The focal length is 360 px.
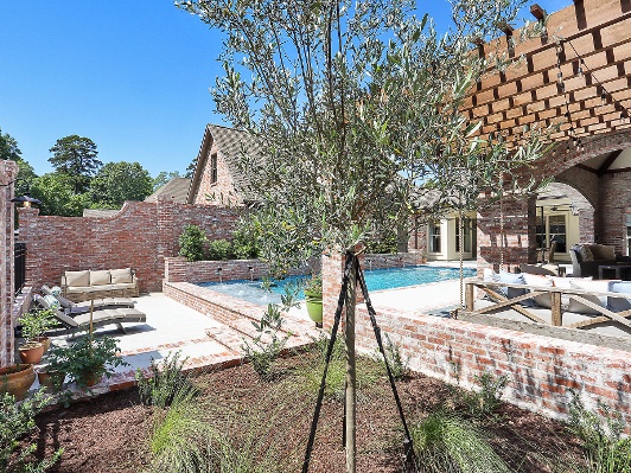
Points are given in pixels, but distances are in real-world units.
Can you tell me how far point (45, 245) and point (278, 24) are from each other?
13291 millimetres

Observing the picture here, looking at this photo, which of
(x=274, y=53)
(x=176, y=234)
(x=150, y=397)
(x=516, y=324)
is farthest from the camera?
(x=176, y=234)

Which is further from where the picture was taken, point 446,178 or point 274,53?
point 274,53

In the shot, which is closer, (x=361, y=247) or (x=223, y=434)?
(x=361, y=247)

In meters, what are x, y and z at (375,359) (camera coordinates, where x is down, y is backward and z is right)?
(1.66, -4.79, 0.81)

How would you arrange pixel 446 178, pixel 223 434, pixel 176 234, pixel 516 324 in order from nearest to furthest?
pixel 446 178 → pixel 223 434 → pixel 516 324 → pixel 176 234

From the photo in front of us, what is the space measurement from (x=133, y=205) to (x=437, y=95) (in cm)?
1404

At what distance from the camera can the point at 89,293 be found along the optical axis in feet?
37.6

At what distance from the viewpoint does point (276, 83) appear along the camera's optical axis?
251 centimetres

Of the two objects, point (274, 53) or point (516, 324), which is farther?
point (516, 324)

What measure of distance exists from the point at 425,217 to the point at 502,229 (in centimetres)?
645

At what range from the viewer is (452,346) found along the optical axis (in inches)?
169

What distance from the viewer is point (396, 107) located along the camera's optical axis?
203 centimetres

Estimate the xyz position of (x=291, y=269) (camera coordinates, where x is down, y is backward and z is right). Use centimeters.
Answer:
(23, -250, -17)

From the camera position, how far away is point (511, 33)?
120 inches

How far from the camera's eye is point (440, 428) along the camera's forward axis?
281cm

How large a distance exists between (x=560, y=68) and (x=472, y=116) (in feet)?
6.67

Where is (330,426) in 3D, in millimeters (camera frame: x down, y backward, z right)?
(1735, -3273, 139)

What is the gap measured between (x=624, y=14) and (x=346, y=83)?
2.93 m

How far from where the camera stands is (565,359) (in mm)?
3428

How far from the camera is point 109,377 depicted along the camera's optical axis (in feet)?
13.5

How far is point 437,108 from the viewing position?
2.21 m

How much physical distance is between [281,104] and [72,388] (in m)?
3.66
